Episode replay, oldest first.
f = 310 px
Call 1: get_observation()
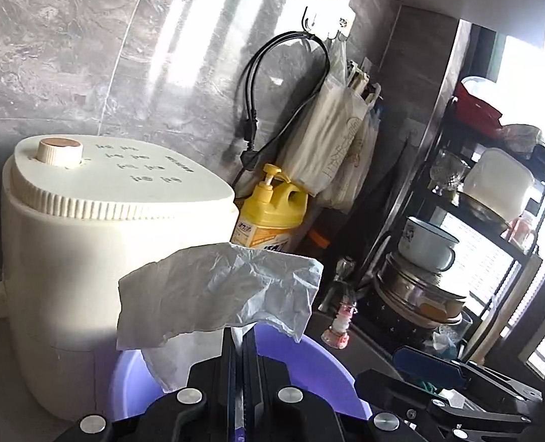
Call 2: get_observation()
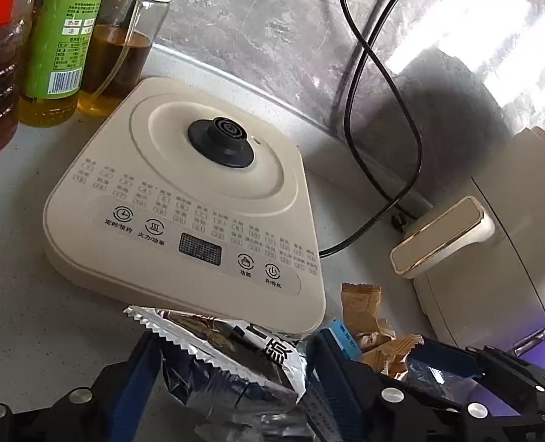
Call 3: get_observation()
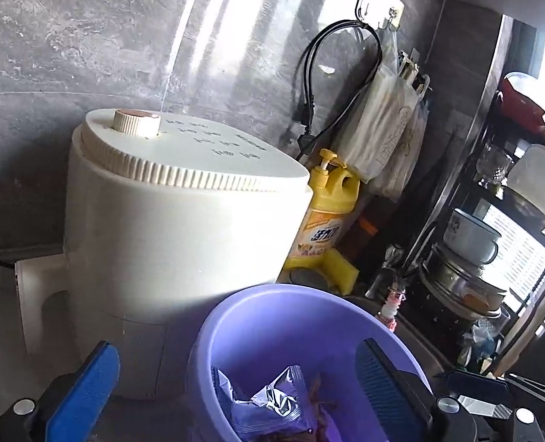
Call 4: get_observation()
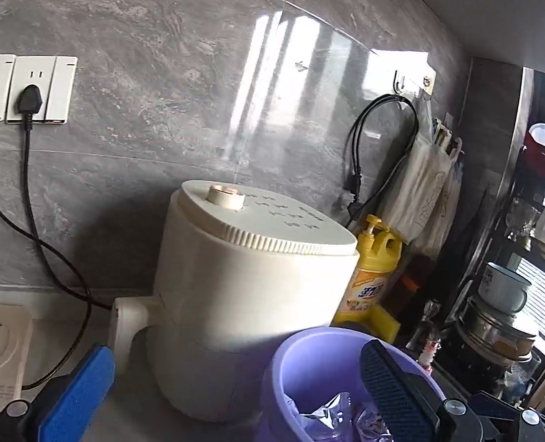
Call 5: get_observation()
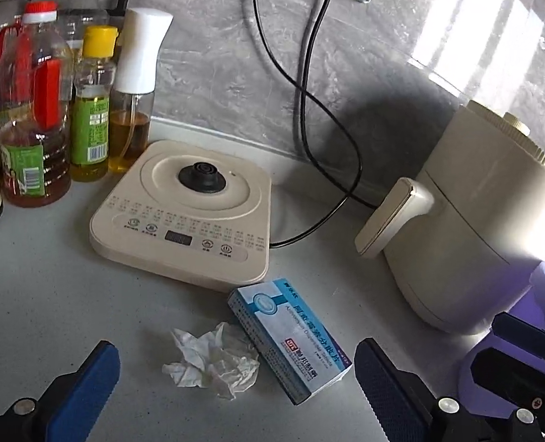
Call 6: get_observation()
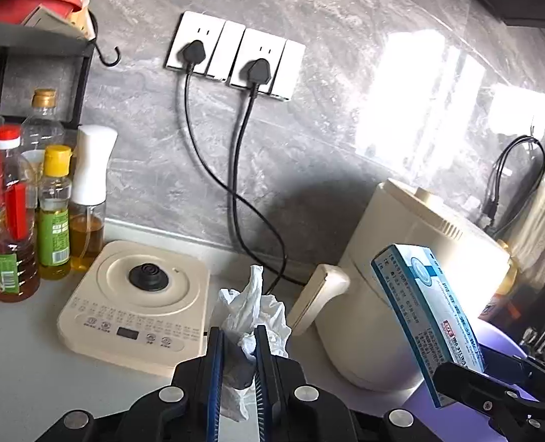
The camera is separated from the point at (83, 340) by 10.2 in.
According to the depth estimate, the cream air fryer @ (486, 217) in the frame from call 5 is 10.5 in from the camera.
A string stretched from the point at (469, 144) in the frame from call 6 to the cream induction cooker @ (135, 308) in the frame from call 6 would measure 24.7 in.
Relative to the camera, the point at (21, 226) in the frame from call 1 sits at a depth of 5.8 in.
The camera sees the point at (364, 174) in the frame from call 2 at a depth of 14.8 in.
